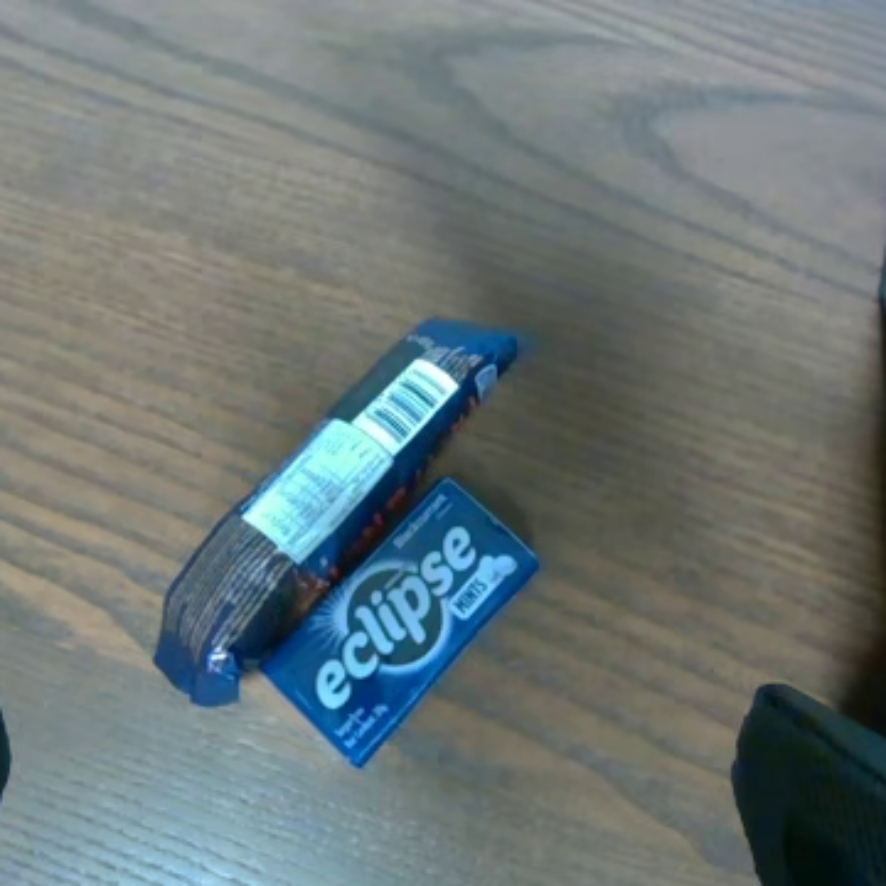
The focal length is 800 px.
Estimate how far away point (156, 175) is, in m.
0.295
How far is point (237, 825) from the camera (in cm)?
22.2
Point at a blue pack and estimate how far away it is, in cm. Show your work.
Position in the image: (377, 641)
Edge pixels: (310, 717), (495, 522)
Size in pixels = √((495 − 310)² + (717 − 522)²) = 269 px
True size ≈ 7.3 cm
Distance = focal length × true size / size in pixels = 800 × 7.3 / 269 = 21.7 cm
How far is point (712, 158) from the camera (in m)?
0.303
